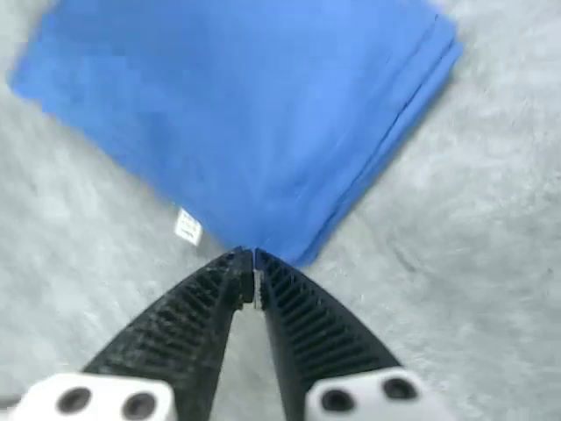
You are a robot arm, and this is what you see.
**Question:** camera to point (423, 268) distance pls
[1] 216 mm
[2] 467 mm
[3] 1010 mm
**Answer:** 1

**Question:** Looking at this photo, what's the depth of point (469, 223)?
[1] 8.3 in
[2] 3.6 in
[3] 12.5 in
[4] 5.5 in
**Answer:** 1

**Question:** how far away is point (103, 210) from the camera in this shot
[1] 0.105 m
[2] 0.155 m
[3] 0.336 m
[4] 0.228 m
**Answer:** 4

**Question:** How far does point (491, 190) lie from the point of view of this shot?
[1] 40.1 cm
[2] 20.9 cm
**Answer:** 2

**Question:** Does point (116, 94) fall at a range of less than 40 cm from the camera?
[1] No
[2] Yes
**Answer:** 2

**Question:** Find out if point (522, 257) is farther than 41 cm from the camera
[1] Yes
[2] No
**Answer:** 2

